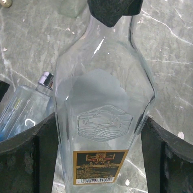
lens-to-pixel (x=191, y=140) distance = 244 mm
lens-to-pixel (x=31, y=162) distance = 84 mm
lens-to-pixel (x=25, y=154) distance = 78 mm
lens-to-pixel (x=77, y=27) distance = 351 mm
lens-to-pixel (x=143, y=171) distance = 252 mm
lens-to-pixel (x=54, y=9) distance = 379 mm
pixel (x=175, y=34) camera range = 291 mm
